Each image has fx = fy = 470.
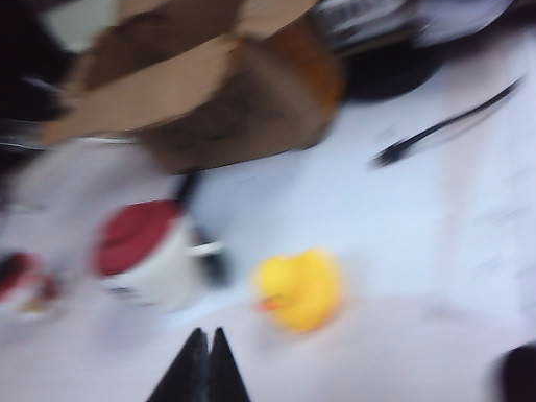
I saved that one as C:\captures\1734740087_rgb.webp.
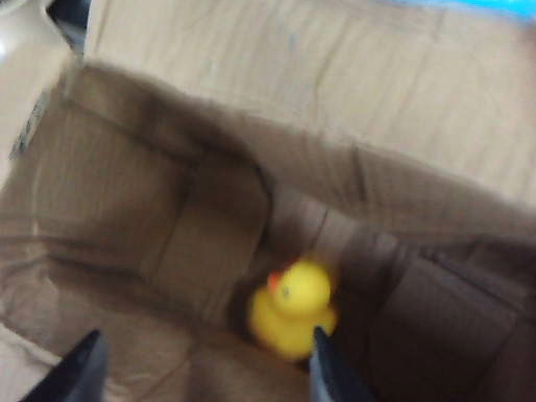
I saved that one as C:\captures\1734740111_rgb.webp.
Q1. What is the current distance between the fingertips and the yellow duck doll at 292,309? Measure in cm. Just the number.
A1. 14.4

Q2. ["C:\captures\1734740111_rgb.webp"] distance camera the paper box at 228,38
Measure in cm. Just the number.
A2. 16.7

